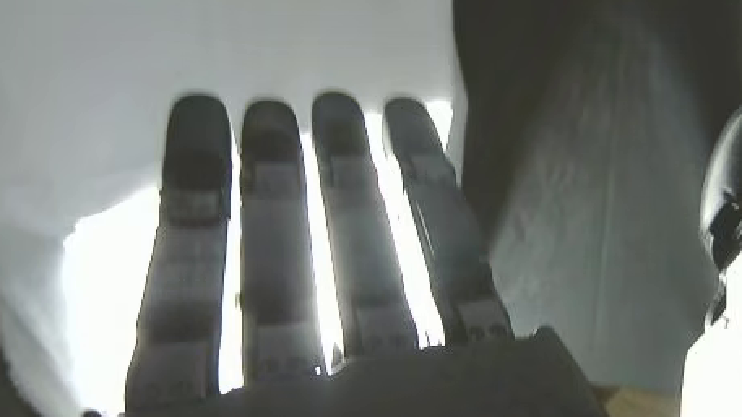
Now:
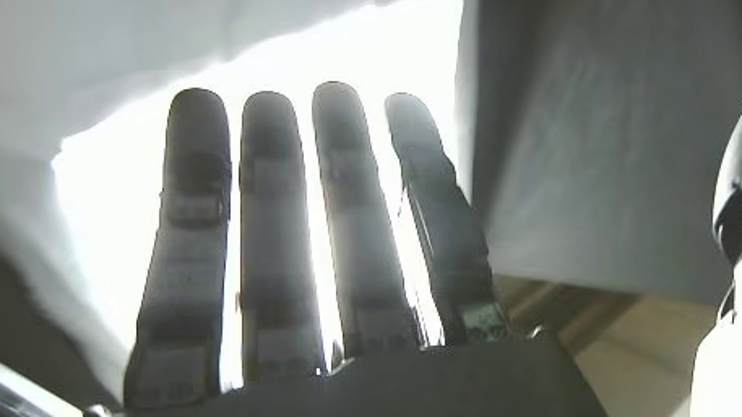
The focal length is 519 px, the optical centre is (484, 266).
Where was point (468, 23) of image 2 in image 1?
[456, 132]
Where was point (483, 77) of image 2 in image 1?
[468, 177]
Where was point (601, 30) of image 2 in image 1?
[577, 139]
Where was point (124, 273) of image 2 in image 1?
[110, 352]
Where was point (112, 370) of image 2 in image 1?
out of view
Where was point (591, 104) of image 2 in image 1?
[569, 205]
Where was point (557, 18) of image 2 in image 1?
[538, 128]
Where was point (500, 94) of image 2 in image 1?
[484, 194]
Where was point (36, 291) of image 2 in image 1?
[15, 368]
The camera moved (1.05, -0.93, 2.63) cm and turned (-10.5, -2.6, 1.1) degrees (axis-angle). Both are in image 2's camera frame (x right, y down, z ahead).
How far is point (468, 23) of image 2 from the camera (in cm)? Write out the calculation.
Same point in image 1: (456, 132)
Lens distortion: small
With the camera's turn undone = (456, 132) rotated by (10.5, 2.6, -1.1) degrees = (475, 25)
Disparity in x = 475 − 468 = 7 px, too small to triangulate
Depth ≈ 69.0 cm
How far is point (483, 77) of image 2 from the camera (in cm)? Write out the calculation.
Same point in image 1: (468, 177)
Lens distortion: small
With the camera's turn undone = (468, 177) rotated by (10.5, 2.6, -1.1) degrees = (489, 75)
Disparity in x = 489 − 483 = 6 px, too small to triangulate
Depth ≈ 87.9 cm
